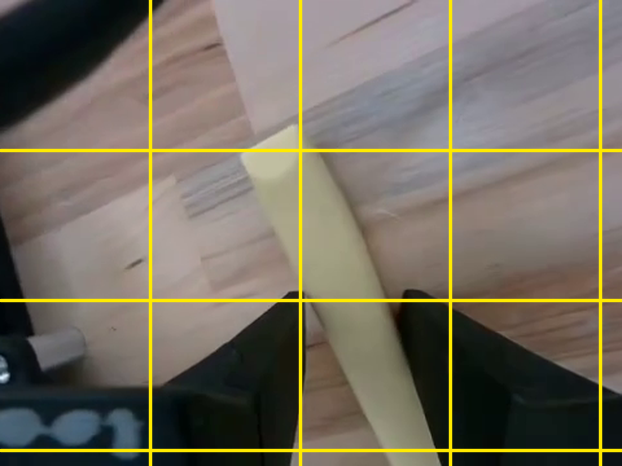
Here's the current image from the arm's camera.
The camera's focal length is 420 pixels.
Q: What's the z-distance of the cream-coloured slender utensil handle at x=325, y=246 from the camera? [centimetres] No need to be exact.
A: It's 11 centimetres away.
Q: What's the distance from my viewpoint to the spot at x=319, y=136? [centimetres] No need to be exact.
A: Around 11 centimetres.
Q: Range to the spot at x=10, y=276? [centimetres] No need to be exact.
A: Roughly 14 centimetres.
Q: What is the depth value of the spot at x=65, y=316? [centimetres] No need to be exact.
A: Close to 14 centimetres.
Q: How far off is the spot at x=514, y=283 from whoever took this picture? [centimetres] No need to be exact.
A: Its depth is about 10 centimetres.
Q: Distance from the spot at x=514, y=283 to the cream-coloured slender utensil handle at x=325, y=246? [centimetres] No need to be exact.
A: Roughly 5 centimetres in a straight line.
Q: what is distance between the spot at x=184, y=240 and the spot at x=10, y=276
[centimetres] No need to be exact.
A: Around 6 centimetres, point to point.
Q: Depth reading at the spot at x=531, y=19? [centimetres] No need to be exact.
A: Looks like 10 centimetres.
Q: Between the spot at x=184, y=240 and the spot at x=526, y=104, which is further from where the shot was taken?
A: The spot at x=184, y=240, by depth.
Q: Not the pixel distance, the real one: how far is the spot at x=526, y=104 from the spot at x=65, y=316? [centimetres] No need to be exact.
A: The distance is about 15 centimetres.
